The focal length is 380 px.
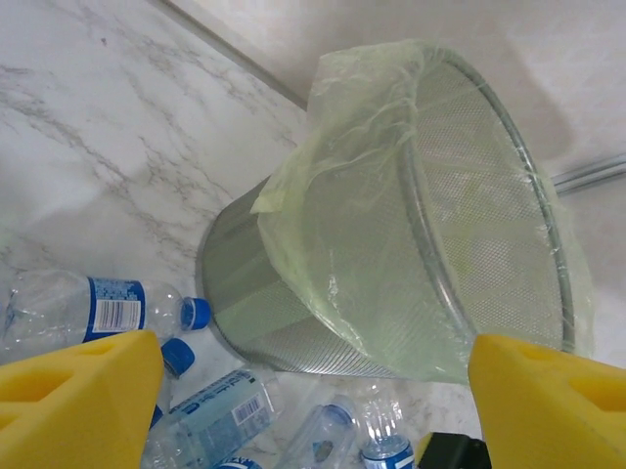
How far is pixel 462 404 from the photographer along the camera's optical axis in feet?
2.268

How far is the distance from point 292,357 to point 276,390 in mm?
57

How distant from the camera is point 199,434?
31.0 cm

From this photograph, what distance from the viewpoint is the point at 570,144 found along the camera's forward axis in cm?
69.9

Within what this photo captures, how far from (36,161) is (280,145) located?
0.302 meters

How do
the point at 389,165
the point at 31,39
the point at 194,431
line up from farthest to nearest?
the point at 31,39 > the point at 194,431 > the point at 389,165

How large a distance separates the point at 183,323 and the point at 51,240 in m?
0.133

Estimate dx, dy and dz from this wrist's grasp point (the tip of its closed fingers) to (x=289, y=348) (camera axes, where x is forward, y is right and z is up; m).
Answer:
(0.238, -0.021, -0.071)

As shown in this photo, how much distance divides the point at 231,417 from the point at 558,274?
12.75 inches

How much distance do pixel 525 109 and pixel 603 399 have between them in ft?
2.226

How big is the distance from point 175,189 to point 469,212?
0.324 m

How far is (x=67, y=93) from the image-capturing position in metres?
0.368

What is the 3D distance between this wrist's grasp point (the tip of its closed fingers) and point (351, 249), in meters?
0.131

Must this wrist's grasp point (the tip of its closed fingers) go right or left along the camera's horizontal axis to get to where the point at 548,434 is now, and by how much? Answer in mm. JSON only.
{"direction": "right", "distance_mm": 39}

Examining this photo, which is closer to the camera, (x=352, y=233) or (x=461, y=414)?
(x=352, y=233)

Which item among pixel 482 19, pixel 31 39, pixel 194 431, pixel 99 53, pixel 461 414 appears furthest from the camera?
pixel 461 414

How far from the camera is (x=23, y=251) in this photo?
30.9 centimetres

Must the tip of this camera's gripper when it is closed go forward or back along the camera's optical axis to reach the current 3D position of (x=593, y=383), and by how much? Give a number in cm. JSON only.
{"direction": "back", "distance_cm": 2.5}

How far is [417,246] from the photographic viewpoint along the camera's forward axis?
19.4 cm

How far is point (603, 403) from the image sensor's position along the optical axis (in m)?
0.069

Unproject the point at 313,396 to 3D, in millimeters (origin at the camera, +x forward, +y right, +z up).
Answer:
(469, 2, -201)

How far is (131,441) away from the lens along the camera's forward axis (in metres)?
0.082

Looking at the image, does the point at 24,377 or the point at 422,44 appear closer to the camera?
the point at 24,377

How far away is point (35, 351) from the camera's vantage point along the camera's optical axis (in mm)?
270

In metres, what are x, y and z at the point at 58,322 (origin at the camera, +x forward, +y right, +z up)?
(0.269, -0.180, -0.064)

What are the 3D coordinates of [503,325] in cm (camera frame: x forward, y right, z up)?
(35.6, 17.9, -8.7)

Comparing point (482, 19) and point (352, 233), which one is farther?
point (482, 19)
